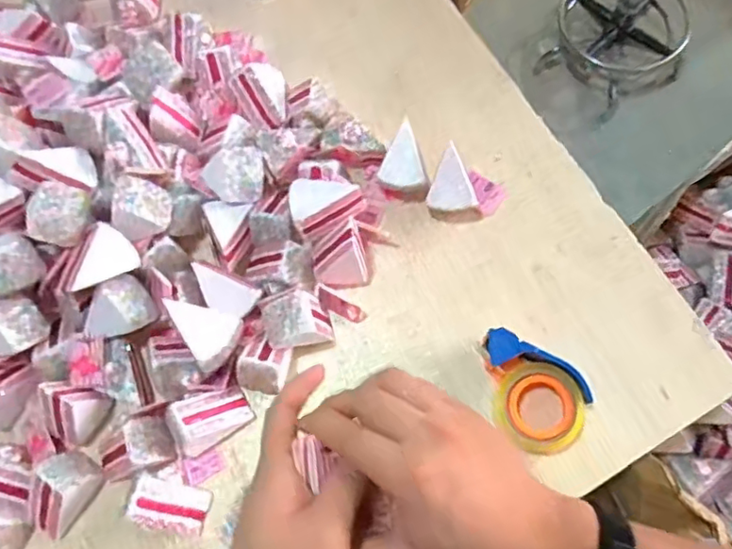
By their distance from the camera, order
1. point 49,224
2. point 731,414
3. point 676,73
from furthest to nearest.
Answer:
1. point 676,73
2. point 731,414
3. point 49,224

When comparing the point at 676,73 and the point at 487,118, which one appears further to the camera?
the point at 676,73

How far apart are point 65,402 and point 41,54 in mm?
508

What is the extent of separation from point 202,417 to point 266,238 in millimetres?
234

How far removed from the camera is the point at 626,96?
1.61m

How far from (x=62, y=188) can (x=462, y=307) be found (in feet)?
1.65

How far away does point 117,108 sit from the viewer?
75.1 centimetres

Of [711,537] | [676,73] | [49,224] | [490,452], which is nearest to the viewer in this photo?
[490,452]

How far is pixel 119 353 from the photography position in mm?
713

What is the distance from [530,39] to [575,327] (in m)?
1.16

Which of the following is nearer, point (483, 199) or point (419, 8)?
point (483, 199)

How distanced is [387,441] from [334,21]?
0.78m

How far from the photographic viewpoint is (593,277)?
2.520ft

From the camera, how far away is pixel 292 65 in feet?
3.04

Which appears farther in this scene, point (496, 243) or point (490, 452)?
point (496, 243)

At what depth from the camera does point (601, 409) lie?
0.72 m

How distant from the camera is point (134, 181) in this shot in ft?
2.33

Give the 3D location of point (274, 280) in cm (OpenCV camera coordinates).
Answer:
(-11.2, 0.8, 73.2)

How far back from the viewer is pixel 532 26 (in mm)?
1637

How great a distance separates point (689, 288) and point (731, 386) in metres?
0.30

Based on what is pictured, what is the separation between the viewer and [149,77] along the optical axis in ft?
2.60

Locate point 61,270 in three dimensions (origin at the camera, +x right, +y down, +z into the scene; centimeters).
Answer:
(-35.6, -0.5, 70.8)

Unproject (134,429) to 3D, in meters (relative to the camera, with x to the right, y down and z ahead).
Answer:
(-0.262, 0.176, 0.683)
